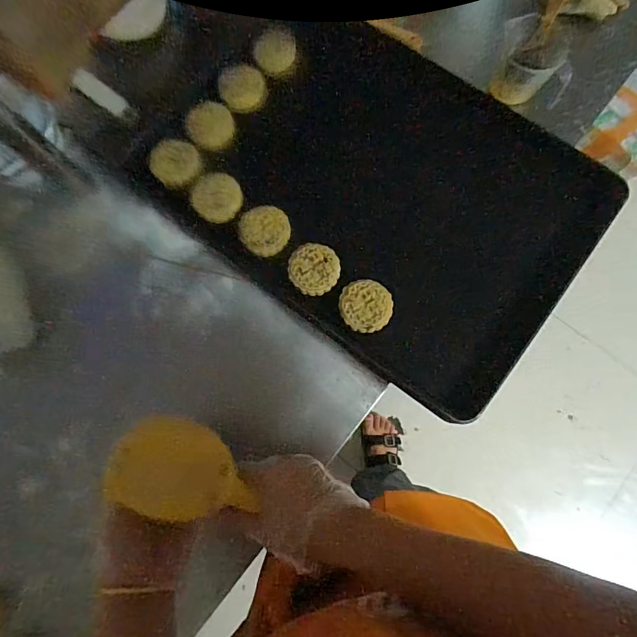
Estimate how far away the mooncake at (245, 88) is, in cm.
60.0
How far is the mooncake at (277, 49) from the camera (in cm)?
60.4
